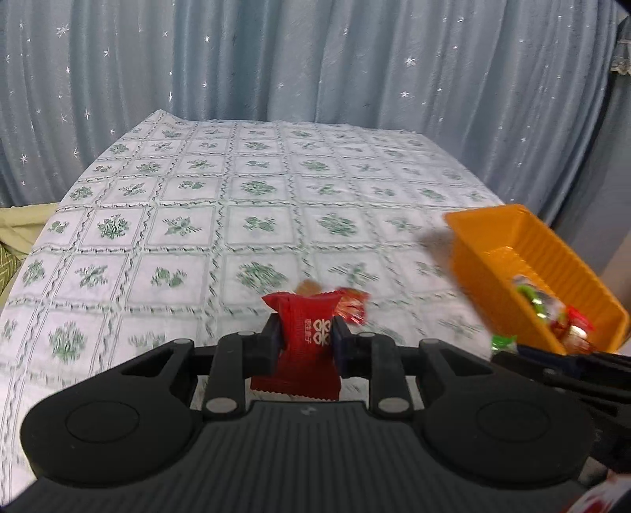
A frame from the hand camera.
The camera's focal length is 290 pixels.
- how far away is the floral tablecloth at x=178, y=221 from the camera in this shot
- Around 35.8cm.
- From the viewpoint of this shot, is pixel x=217, y=83 under 150cm away? Write 1 for yes and 0 for no.
- 1
- what's the real distance pixel x=547, y=330 to the floral tablecloth at x=178, y=221
- Around 44.1cm.
- At what distance from the camera does pixel x=173, y=45 appear?
- Around 55.4cm.
- Pixel x=348, y=64 is how far from the camera?
- Around 69.2cm.
- How far back from the lens is pixel x=547, y=330?
- Around 20.3cm.
- Compute the depth of pixel x=456, y=147 in camera coordinates.
- Around 93.0cm.
- which is deeper pixel x=430, y=307 or pixel x=288, y=131
- Pixel x=288, y=131.
